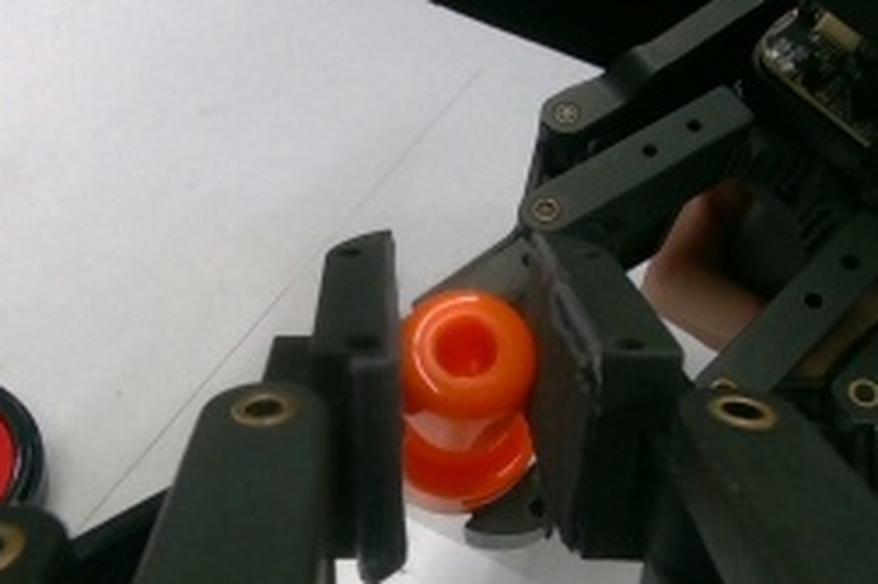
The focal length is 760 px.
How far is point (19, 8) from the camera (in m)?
0.357
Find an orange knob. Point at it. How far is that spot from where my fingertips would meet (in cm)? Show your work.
Where the fingertips would meet: at (442, 338), depth ≈ 10.8 cm
Orange knob: at (466, 340), depth ≈ 10.4 cm
Forward = object depth - fingertip depth = 10.4 - 10.8 = -0.4 cm
Right of the fingertips ≈ 0.3 cm
Down from the fingertips ≈ 0.1 cm
Total distance = √(forward² + right² + down²) = √((-0.4)² + 0.3² + 0.1²) = 0.5 cm
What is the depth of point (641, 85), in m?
0.143
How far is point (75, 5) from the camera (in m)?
0.370
